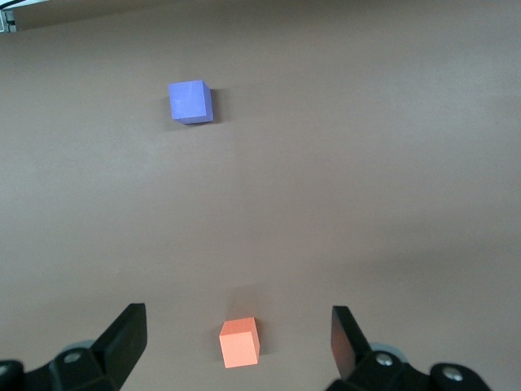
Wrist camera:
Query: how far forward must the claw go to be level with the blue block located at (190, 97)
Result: about 38.7 centimetres
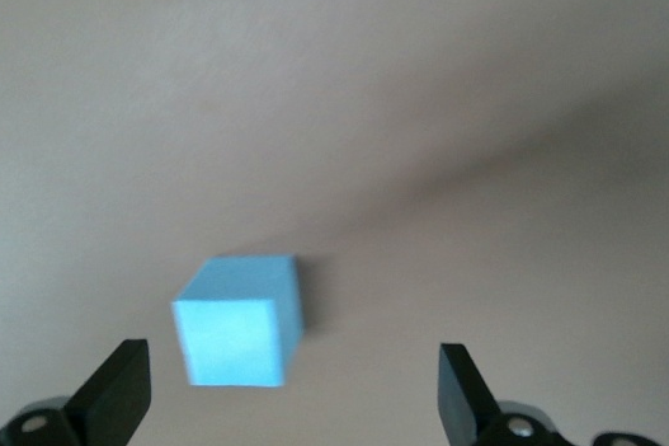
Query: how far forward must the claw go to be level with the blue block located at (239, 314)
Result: about 11.3 centimetres
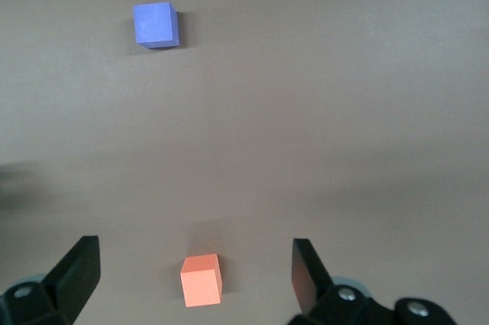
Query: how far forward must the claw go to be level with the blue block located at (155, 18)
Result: about 37.4 centimetres
